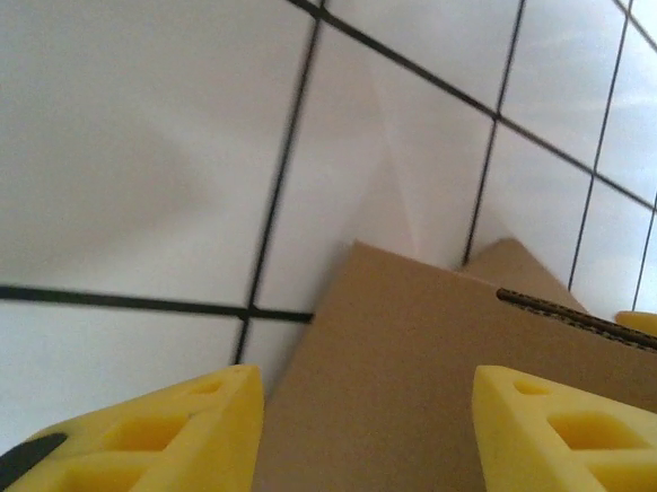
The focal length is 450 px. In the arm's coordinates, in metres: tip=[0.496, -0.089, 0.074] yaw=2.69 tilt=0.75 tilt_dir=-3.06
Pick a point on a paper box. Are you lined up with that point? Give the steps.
Paper box: at (429, 335)
Where the gripper would land if it went straight down: (242, 315)
Error right in the image: about 0.041 m
Error up in the image: about -0.004 m
Image right, in the arm's axes = (cos(yaw), sin(yaw)) = (cos(2.69), sin(2.69)) = (-0.900, 0.436)
Image up, in the arm's axes = (-sin(yaw), cos(yaw)) = (-0.436, -0.900)
Move = error right * image right + error up * image up = 0.041 * (-0.900, 0.436) + (-0.004) * (-0.436, -0.900) = (-0.035, 0.021) m
Goal = tip + move = (0.496, -0.089) + (-0.035, 0.021) = (0.461, -0.068) m
Distance to move = sqrt((-0.035)^2 + 0.021^2) = 0.041 m
Lined up (within 0.02 m)? 0.041 >= 0.02, so no
